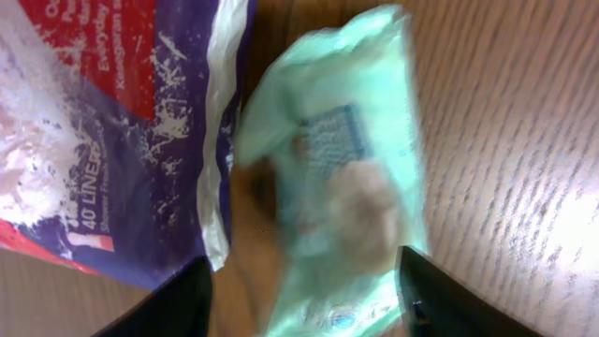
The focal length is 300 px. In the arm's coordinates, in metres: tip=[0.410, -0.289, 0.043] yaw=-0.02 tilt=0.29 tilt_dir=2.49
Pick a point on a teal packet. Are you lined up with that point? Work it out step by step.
Teal packet: at (329, 123)
Going straight down, the gripper lands at: (323, 213)
Offset right in the picture ≈ 0.004 m
Offset up in the picture ≈ 0.044 m
Picture right, in the arm's axes = (cos(yaw), sin(yaw)) = (cos(-0.02), sin(-0.02)) = (1.000, -0.020)
Picture up, in the arm's axes = (-sin(yaw), cos(yaw)) = (0.020, 1.000)
Move = offset right · picture right + offset up · picture up = 0.004 · (1.000, -0.020) + 0.044 · (0.020, 1.000) = (0.005, 0.044) m
Goal = tip + move = (0.410, -0.289) + (0.005, 0.044) = (0.415, -0.245) m
Length of the move = √(0.005² + 0.044²) = 0.044 m
Lined up (within 0.02 m)? 0.044 ≥ 0.02, so no
